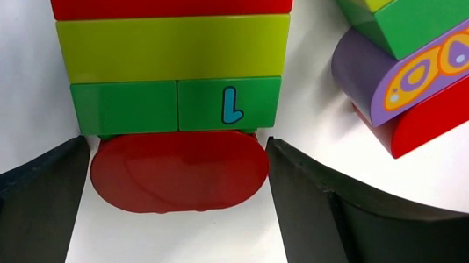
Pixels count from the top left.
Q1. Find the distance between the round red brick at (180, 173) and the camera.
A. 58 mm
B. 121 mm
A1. B.

